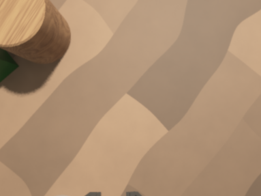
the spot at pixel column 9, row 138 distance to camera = 26 centimetres
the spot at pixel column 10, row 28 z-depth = 19 centimetres
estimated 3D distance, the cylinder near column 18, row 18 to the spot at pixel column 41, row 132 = 12 centimetres
